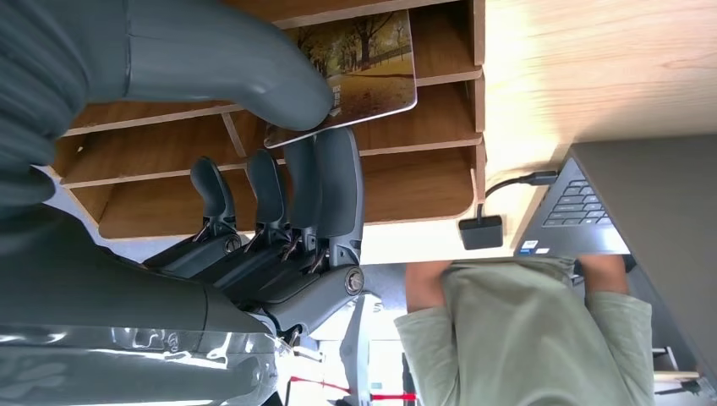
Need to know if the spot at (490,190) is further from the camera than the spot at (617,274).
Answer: No
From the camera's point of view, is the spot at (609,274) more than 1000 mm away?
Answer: No
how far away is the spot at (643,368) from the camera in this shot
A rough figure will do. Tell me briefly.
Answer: Roughly 640 mm.
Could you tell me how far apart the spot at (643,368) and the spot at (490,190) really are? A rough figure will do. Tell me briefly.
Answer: Roughly 541 mm in a straight line.
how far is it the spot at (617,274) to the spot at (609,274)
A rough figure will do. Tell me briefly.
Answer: I'd say 15 mm.
